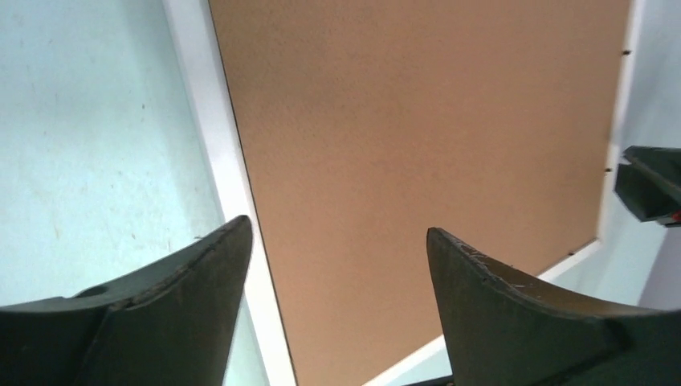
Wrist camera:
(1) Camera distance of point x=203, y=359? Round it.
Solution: 10 centimeters
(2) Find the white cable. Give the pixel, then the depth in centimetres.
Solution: Not in frame
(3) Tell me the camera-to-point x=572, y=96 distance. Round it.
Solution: 35 centimeters
